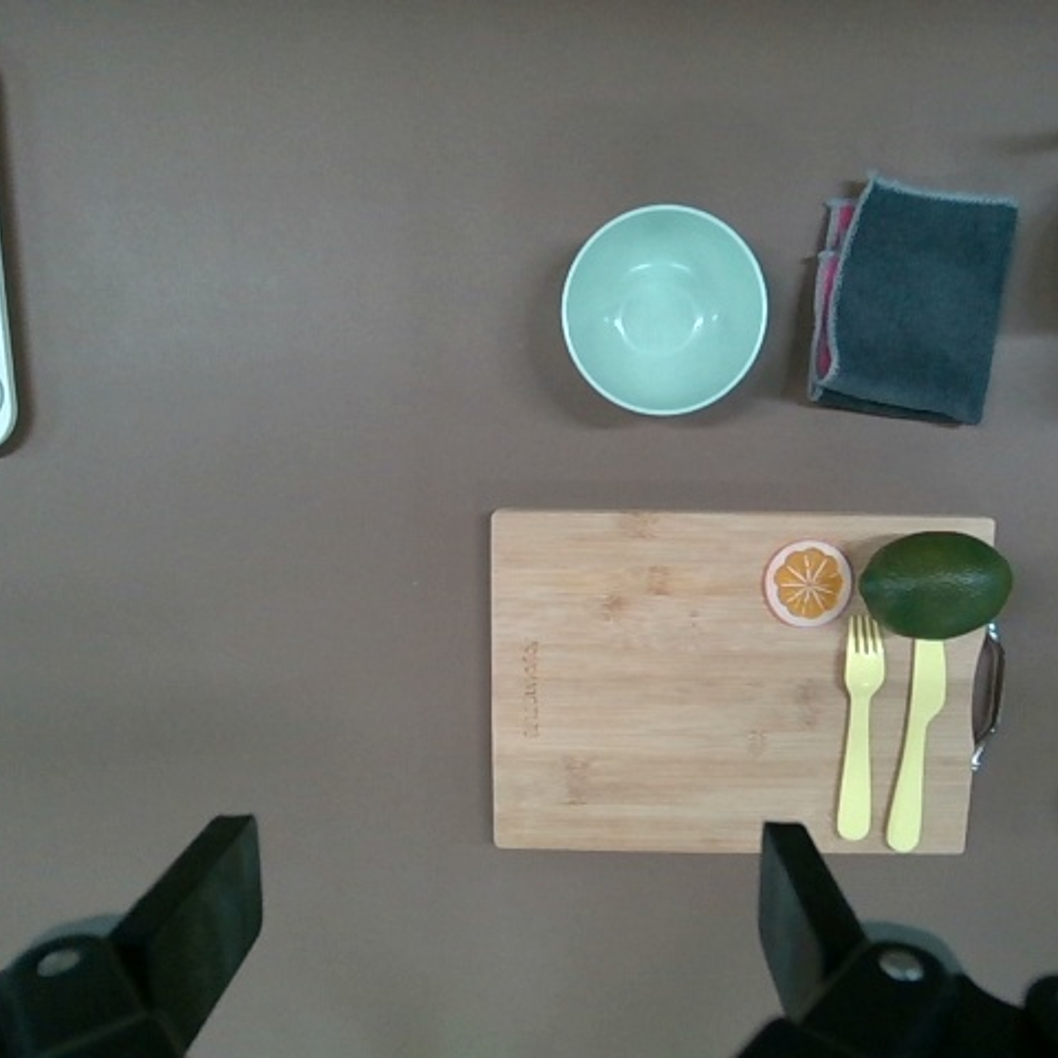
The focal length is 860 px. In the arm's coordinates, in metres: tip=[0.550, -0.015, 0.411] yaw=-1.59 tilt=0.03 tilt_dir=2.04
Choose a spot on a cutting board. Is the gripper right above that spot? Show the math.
Cutting board: pixel (664, 717)
Going straight down, the gripper lands at: (570, 542)
Offset right in the image ≈ 0.062 m
Offset up in the image ≈ -0.120 m
Image right, in the arm's axes = (cos(yaw), sin(yaw)) = (cos(-1.59), sin(-1.59)) = (-0.019, -1.000)
Image up, in the arm's axes = (-sin(yaw), cos(yaw)) = (1.000, -0.019)
Move = offset right × image right + offset up × image up = 0.062 × (-0.019, -1.000) + (-0.120) × (1.000, -0.019) = (-0.121, -0.060) m
Target = tip + move = (0.550, -0.015) + (-0.121, -0.060) = (0.429, -0.075) m
Length of the move = √((-0.121)² + (-0.060)²) = 0.135 m
Lined up (within 0.02 m)? 0.135 ≥ 0.02, so no
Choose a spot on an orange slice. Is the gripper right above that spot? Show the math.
Orange slice: pixel (805, 574)
Going straight down, the gripper lands at: (570, 542)
Offset right in the image ≈ 0.152 m
Offset up in the image ≈ -0.021 m
Image right, in the arm's axes = (cos(yaw), sin(yaw)) = (cos(-1.59), sin(-1.59)) = (-0.019, -1.000)
Image up, in the arm's axes = (-sin(yaw), cos(yaw)) = (1.000, -0.019)
Move = offset right × image right + offset up × image up = 0.152 × (-0.019, -1.000) + (-0.021) × (1.000, -0.019) = (-0.024, -0.152) m
Target = tip + move = (0.550, -0.015) + (-0.024, -0.152) = (0.526, -0.167) m
Length of the move = √((-0.024)² + (-0.152)²) = 0.154 m
Lined up (within 0.02 m)? 0.154 ≥ 0.02, so no
